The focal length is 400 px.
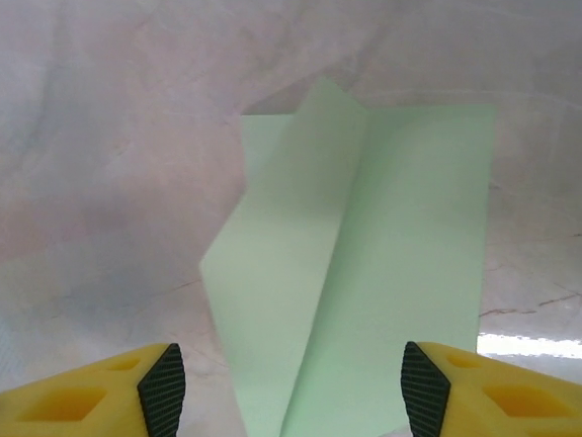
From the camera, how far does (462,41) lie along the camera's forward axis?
11.1 cm

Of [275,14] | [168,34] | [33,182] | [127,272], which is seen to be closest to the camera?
[275,14]

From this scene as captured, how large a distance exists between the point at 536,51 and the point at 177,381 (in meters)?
0.121

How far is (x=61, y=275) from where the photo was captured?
11.77 inches

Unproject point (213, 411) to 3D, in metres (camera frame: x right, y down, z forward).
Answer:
(-0.045, 0.111, 0.229)

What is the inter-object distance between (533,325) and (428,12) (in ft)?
0.321

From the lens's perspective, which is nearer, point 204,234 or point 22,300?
point 204,234

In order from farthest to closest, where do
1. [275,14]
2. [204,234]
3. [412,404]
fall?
1. [204,234]
2. [275,14]
3. [412,404]

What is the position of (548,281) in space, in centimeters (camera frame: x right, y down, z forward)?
(7.4, 1.8, 11.5)

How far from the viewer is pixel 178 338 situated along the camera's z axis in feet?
0.754

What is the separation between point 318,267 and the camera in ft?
0.519

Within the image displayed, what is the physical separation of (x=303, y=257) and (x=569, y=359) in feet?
0.302

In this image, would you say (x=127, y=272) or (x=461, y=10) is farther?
(x=127, y=272)

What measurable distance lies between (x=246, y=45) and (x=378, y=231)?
0.283 feet

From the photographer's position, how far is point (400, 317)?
145mm

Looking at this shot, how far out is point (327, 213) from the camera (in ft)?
0.491

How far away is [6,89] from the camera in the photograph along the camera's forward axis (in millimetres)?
271

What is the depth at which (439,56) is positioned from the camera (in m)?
0.115

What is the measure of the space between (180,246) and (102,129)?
0.081 m

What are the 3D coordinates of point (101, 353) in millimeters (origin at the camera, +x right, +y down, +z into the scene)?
(-141, 101, 293)

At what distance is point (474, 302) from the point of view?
12.8 cm

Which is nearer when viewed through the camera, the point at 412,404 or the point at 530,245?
the point at 412,404

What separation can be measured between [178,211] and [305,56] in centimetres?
10.2
